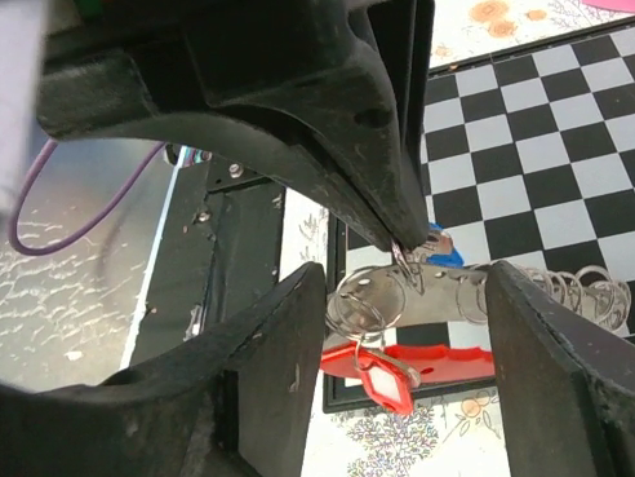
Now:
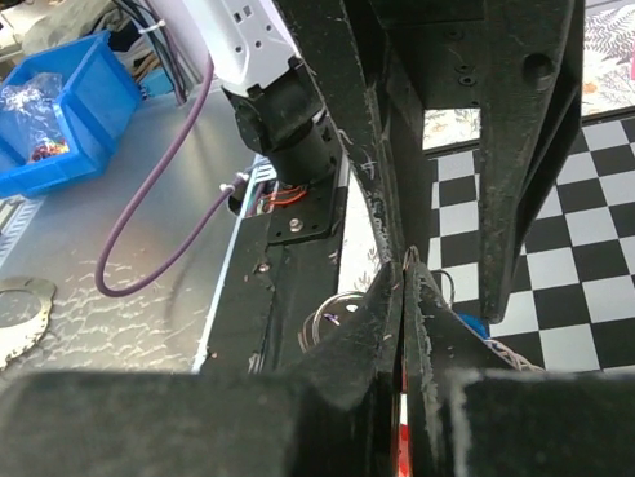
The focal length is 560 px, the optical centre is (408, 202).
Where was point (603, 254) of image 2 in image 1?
[555, 179]
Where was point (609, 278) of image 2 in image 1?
[562, 203]
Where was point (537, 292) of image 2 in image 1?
[488, 222]
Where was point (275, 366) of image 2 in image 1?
[219, 316]
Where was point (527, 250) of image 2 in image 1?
[477, 180]
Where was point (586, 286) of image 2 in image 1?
[538, 213]
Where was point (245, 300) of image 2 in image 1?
[185, 252]
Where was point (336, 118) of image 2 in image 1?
moved
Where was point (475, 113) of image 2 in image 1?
hidden
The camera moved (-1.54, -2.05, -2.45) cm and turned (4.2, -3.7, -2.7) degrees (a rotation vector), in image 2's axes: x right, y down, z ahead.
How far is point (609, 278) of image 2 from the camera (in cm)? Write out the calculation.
In image 1: (562, 203)
Lens distortion: small
With the camera's turn undone = (562, 203) rotated by (-4.2, 3.7, 2.7) degrees = (601, 253)
Shift in y = 253 − 278 = -25 px
Pixels from centre = 253 − 202 = 51 px
Depth = (focal length × move down − pixels from centre × move ahead) ÷ shift = (560 × (-2.05) − 51 × (-2.45)) ÷ (-25) = (-1148 − (-124.95)) ÷ (-25) = -1023.05 ÷ (-25) = 40.9 cm
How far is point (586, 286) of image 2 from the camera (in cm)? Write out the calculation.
In image 1: (538, 213)
Lens distortion: small
With the camera's turn undone = (538, 213) rotated by (-4.2, 3.7, 2.7) degrees = (576, 262)
Shift in y = 262 − 286 = -24 px
Pixels from centre = 262 − 202 = 60 px
Depth = (focal length × move down − pixels from centre × move ahead) ÷ shift = (560 × (-2.05) − 60 × (-2.45)) ÷ (-24) = (-1148 − (-147)) ÷ (-24) = -1001 ÷ (-24) = 41.7 cm
